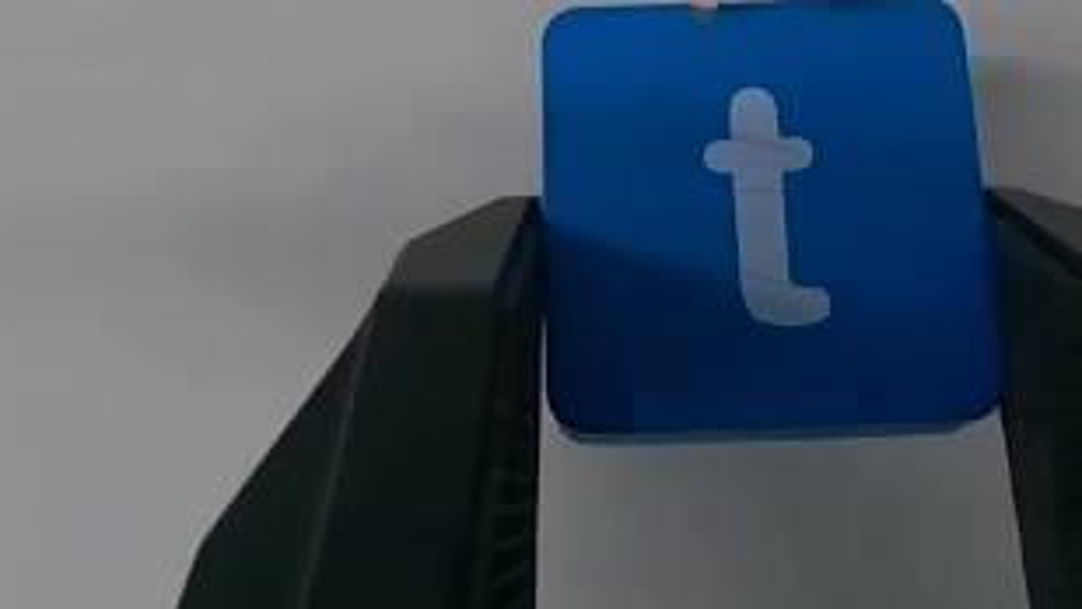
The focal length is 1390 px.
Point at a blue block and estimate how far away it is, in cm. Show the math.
Position in the image: (761, 173)
Endpoints: (546, 226), (980, 213)
Apparent span = sqrt((980 - 546)**2 + (226 - 213)**2) = 434 px
Actual span ~ 3.0 cm
Depth = focal length * actual span / apparent span = 1390 * 3.0 / 434 = 9.6 cm
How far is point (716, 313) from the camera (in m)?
0.094
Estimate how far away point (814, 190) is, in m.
0.096
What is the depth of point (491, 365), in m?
0.072
